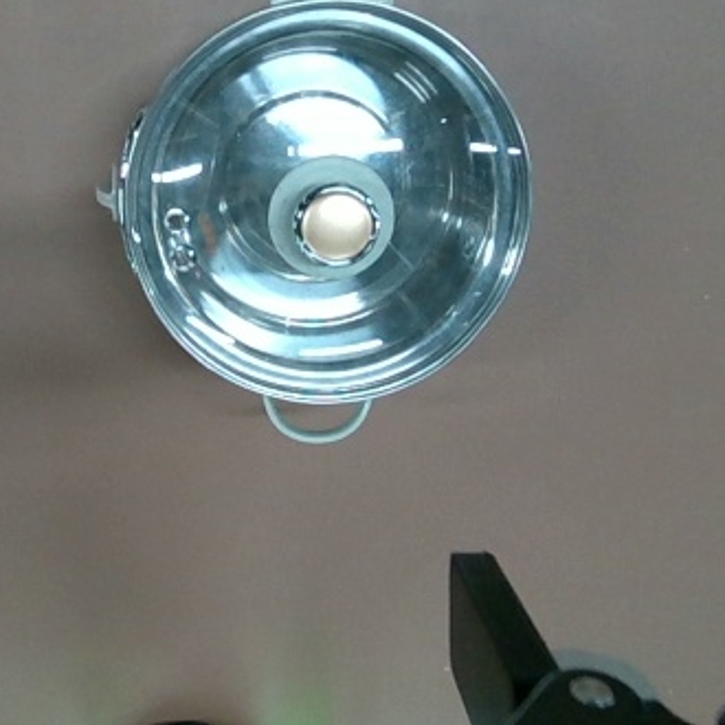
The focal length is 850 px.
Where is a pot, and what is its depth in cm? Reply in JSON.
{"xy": [317, 196], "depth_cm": 46.6}
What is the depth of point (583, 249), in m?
0.647
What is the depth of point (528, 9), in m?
0.608
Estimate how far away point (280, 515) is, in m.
0.691
